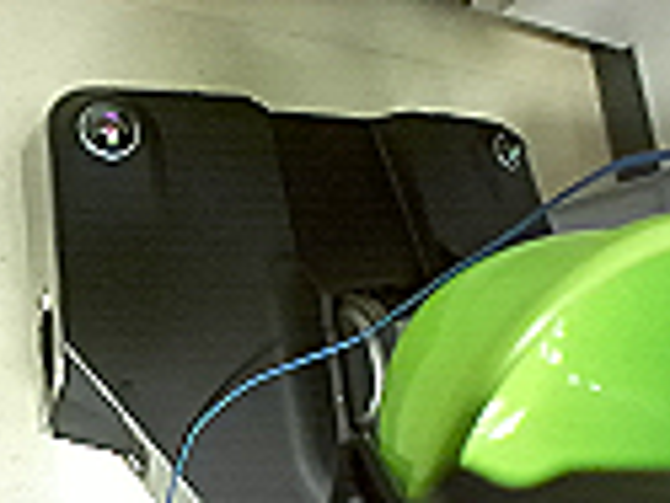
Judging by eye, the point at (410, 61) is 106.8 centimeters from the camera.
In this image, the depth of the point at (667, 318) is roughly 14.7 centimeters.
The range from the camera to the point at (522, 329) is 11.7 centimeters.
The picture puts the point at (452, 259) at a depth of 60.3 centimeters.
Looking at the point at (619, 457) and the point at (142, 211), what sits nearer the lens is the point at (619, 457).
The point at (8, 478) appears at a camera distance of 58.7 centimeters.
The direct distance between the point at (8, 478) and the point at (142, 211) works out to 42.8 centimeters.
